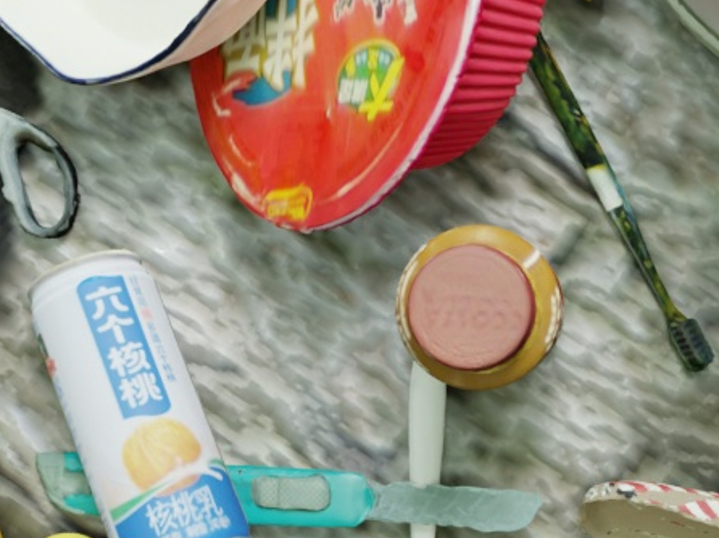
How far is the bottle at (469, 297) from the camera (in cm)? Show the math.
Edge pixels: (396, 304), (563, 304)
Real size across the view: about 6.1 cm
Apparent size = 563 - 396 = 167 px
Focal length: about 1480 px
Depth = focal length * real size / apparent size = 1480 * 6.1 / 167 = 54.1 cm
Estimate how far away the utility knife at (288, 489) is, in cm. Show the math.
Edge pixels: (42, 480), (534, 515)
Real size across the view: about 20.8 cm
Apparent size = sqrt((534 - 42)^2 + (515 - 480)^2) = 493 px
Depth = focal length * real size / apparent size = 1480 * 20.8 / 493 = 62.4 cm
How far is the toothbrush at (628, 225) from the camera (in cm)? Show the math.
Edge pixels: (535, 45), (703, 369)
Real size across the view: about 15.4 cm
Apparent size = sqrt((703 - 535)^2 + (369 - 45)^2) = 365 px
Depth = focal length * real size / apparent size = 1480 * 15.4 / 365 = 62.4 cm
